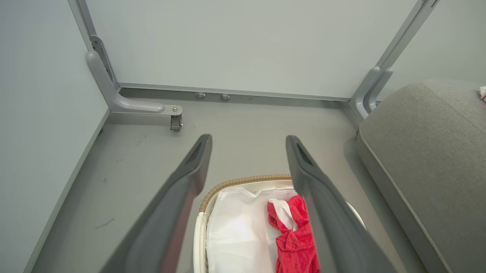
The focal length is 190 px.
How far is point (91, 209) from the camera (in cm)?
42.9
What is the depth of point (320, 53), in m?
0.648
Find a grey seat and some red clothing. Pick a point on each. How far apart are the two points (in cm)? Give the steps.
Grey seat: pixel (422, 134), depth ≈ 42.3 cm
Red clothing: pixel (297, 261), depth ≈ 32.7 cm
Difference in the image plane ≈ 39.5 cm
Depth difference = 42.3 − 32.7 = 9.6 cm
Total distance = √(difference in the image plane² + depth difference²) = √(39.5² + 9.6²) = 40.6 cm
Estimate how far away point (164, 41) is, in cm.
55.2
